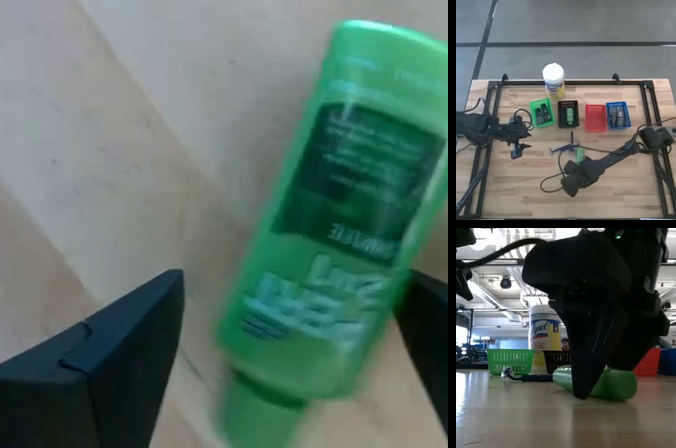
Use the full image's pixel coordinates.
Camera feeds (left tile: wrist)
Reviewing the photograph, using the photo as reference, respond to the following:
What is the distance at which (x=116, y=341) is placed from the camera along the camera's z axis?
69 millimetres

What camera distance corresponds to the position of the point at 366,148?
76mm

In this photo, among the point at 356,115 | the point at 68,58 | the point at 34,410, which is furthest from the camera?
the point at 68,58

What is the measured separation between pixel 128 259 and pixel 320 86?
0.07 m

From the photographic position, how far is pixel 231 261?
115mm

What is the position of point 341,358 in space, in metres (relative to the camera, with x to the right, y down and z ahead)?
(0.025, 0.028, 0.083)

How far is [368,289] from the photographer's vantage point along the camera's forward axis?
0.261ft

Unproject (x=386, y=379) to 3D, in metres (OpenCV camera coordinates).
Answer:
(0.047, 0.045, 0.114)

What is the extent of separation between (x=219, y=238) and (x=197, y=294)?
0.02 m

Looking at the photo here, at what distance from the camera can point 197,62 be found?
110 millimetres

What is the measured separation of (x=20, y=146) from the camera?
11.9 cm

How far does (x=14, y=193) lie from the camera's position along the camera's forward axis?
0.12m

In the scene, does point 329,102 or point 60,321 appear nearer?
point 329,102

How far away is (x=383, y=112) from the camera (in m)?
0.07

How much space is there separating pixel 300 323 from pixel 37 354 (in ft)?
0.16

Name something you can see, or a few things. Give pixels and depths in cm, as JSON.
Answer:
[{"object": "green bottle", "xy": [356, 212], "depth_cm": 7.7}]

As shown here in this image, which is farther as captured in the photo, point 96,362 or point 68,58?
point 68,58
